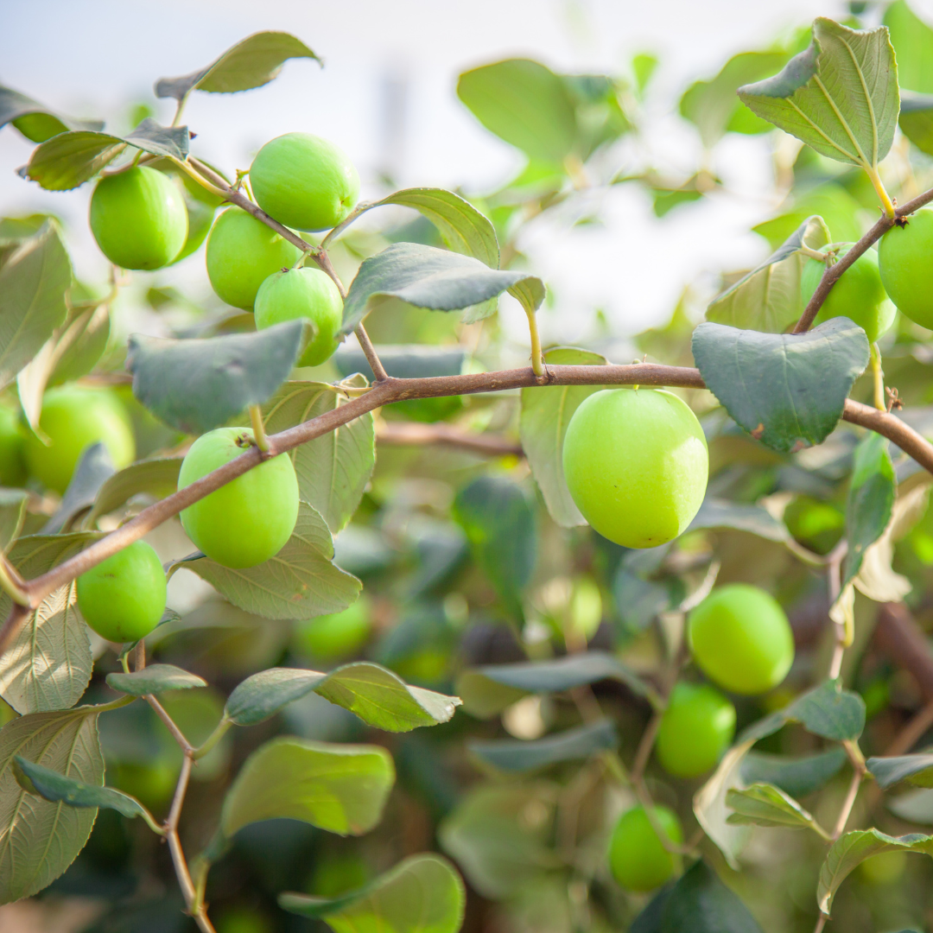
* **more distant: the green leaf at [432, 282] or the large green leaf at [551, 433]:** the large green leaf
